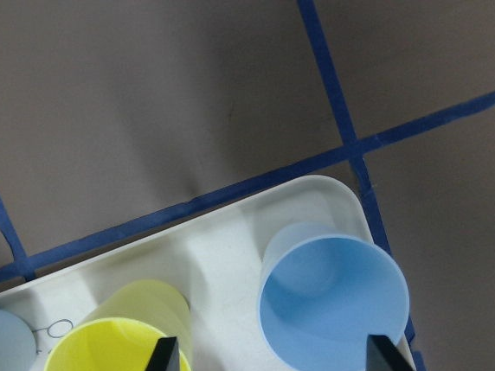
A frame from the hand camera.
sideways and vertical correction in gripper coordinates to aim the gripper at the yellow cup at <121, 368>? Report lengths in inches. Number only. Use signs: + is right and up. [-3.4, -2.0]
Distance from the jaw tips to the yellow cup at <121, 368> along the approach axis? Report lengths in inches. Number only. 3.2
